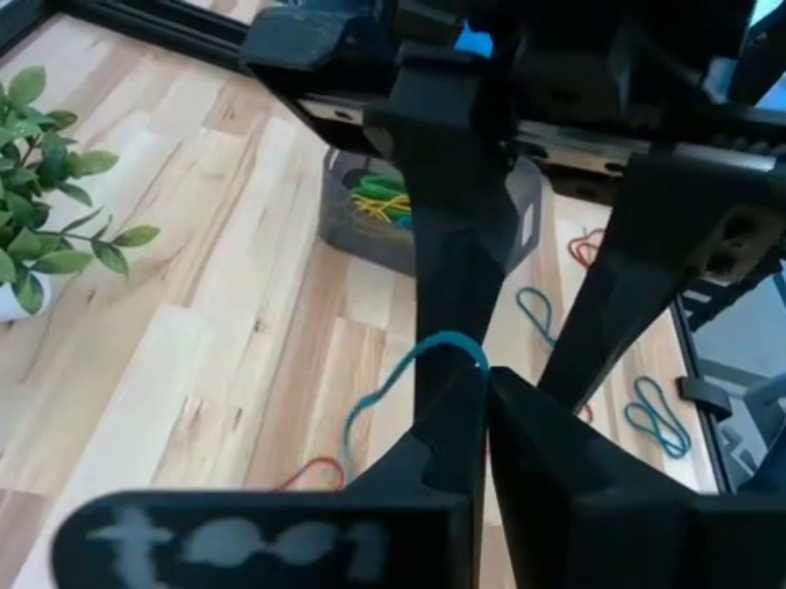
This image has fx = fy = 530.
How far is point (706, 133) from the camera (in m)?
0.112
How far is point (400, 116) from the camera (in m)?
0.121
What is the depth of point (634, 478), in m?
0.063
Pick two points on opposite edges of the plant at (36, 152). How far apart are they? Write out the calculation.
Physical size ~ 14.0 cm
Edge pixels: (36, 67), (36, 311)
Size in pixels = 311 - 67 = 244 px
